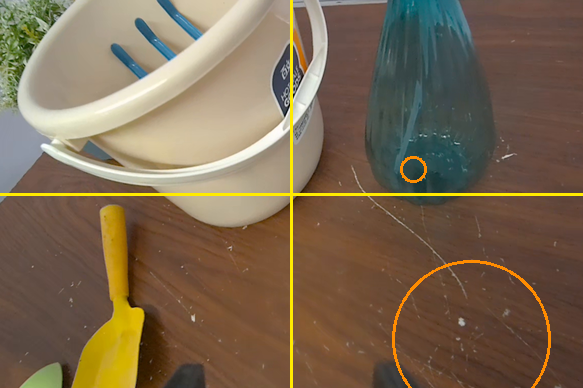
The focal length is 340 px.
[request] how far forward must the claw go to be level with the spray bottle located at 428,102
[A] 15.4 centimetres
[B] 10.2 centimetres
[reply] A
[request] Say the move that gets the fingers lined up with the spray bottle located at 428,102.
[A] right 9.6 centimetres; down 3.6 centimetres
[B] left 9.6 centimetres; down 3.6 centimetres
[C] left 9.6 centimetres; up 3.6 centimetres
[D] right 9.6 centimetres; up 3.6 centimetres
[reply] D
